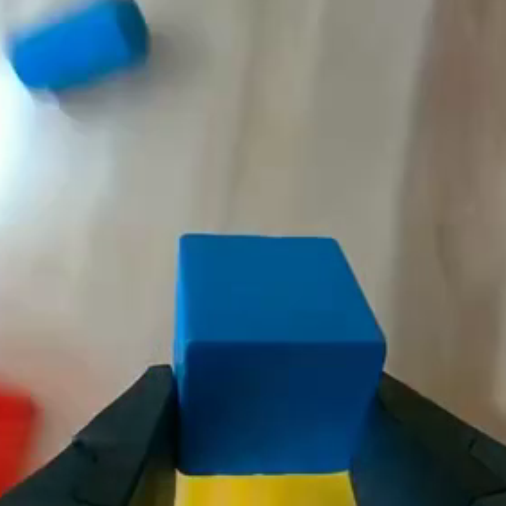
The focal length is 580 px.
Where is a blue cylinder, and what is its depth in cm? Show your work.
Location: (92, 43)
Endpoints: (16, 73), (143, 20)
Apparent size = √((143 − 16)² + (73 − 20)²) = 138 px
True size ≈ 6.7 cm
Distance = focal length × true size ÷ apparent size = 580 × 6.7 ÷ 138 = 28.2 cm
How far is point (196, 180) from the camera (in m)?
0.258
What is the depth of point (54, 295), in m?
0.279
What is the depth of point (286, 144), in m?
0.243
